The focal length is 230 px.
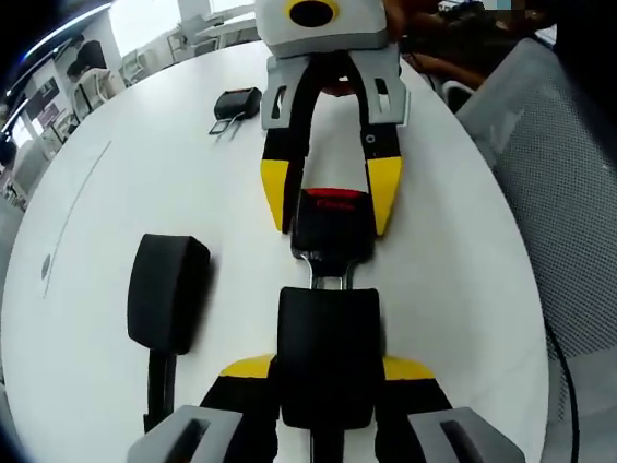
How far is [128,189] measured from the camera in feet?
0.681

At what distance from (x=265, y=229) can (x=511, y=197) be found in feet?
0.828

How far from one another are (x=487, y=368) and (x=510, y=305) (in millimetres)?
53

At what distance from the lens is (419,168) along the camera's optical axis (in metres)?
0.187

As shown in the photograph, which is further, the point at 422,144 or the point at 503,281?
the point at 422,144

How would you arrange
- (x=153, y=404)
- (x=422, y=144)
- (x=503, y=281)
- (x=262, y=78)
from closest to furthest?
(x=153, y=404) → (x=503, y=281) → (x=422, y=144) → (x=262, y=78)

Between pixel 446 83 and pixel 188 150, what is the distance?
77.7cm

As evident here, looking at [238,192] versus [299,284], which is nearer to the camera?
[299,284]

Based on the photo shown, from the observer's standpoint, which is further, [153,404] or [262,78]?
[262,78]

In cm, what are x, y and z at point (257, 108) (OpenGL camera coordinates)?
(-6.2, 14.6, -24.3)

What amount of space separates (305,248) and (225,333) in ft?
0.241

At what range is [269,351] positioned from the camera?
12.2 cm

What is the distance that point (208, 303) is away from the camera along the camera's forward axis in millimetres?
139

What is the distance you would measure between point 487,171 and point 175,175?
32.6cm

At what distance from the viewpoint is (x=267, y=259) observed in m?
0.152

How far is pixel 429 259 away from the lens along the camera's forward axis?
144 mm

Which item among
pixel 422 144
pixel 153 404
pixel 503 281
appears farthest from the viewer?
pixel 422 144

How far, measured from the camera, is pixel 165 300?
11.3 centimetres

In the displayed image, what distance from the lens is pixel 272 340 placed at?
125 millimetres

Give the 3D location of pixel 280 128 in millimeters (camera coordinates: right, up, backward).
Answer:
(-20, 69, -144)

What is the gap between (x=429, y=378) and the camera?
71 millimetres

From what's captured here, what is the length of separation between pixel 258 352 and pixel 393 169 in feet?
0.439

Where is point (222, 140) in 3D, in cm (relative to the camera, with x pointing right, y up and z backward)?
(-9.4, 10.0, -22.6)
